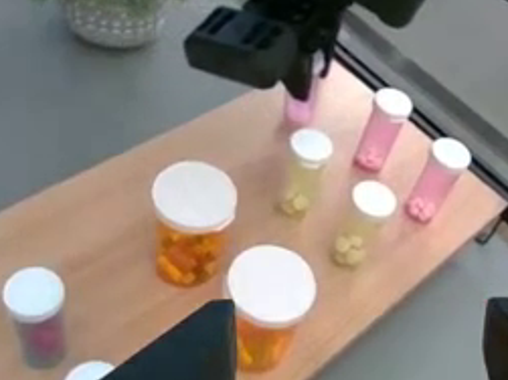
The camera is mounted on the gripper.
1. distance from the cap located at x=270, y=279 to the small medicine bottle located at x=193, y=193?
6.5 centimetres
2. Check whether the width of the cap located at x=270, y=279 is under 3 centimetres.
No
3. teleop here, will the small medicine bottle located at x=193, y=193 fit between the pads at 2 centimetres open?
No
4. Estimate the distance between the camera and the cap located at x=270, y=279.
33.3 centimetres
